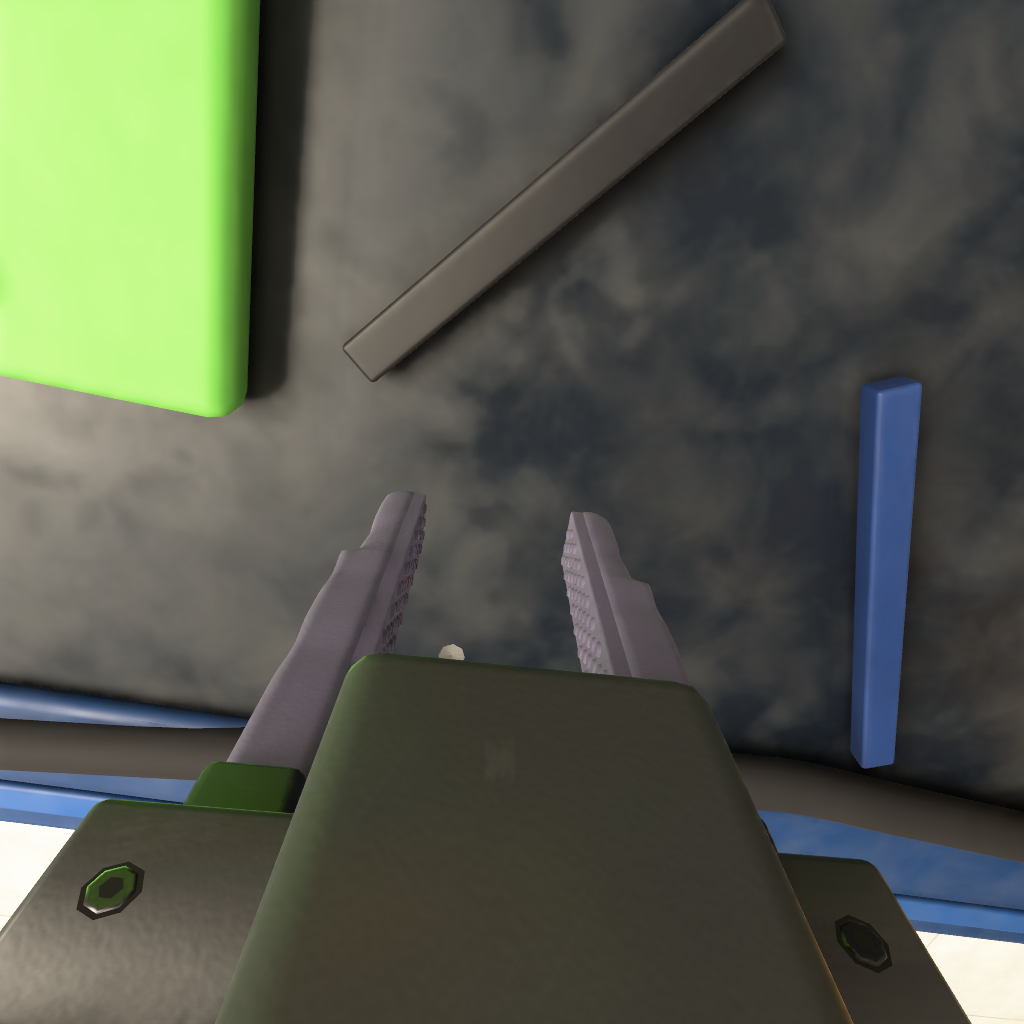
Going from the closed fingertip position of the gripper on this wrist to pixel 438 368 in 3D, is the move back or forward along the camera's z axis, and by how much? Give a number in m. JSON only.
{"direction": "forward", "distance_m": 0.071}

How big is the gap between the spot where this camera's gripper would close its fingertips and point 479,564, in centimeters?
11.3

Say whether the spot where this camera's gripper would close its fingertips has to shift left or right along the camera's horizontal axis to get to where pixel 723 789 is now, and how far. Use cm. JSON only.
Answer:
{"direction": "right", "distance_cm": 1.9}

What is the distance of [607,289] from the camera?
22.8 centimetres

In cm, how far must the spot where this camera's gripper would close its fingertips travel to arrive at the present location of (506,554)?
11.0

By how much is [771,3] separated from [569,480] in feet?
0.571

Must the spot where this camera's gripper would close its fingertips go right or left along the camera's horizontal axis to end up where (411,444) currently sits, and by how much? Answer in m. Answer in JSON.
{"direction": "left", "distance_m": 0.039}

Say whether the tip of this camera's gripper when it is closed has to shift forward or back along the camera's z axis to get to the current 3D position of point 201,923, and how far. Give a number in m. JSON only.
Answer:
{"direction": "back", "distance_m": 0.120}

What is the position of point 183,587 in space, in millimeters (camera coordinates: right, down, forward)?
(-159, 37, 281)

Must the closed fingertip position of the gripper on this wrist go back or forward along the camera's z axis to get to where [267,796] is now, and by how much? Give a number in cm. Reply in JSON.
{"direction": "back", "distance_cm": 10.1}

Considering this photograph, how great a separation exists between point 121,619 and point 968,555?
16.45 inches

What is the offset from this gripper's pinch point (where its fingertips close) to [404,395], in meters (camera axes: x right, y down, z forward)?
(-0.040, -0.054, 0.075)

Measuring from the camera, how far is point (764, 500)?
0.880 ft

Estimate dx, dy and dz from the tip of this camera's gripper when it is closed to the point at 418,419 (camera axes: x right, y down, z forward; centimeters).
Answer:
(-3.5, -4.4, 8.0)

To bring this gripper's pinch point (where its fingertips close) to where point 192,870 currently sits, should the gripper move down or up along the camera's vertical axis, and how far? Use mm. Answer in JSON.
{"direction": "down", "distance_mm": 27}

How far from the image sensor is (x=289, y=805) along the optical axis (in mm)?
68

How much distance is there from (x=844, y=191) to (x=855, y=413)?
8.8cm

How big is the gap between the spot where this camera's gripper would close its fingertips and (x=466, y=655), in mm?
152

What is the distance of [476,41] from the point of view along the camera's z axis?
194 mm

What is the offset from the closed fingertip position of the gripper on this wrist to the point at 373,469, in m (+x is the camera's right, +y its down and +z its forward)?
(-0.057, -0.024, 0.089)
